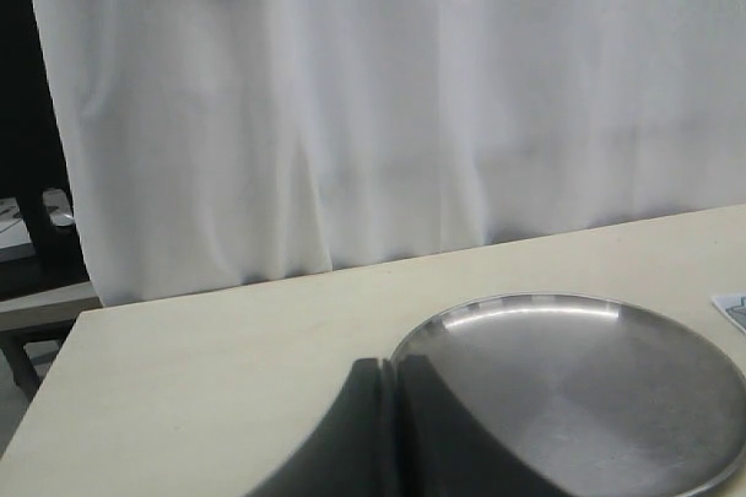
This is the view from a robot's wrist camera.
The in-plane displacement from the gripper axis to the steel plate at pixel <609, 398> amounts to 154 mm to the right and 168 mm down.
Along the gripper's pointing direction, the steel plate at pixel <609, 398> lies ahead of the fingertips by 273 mm.
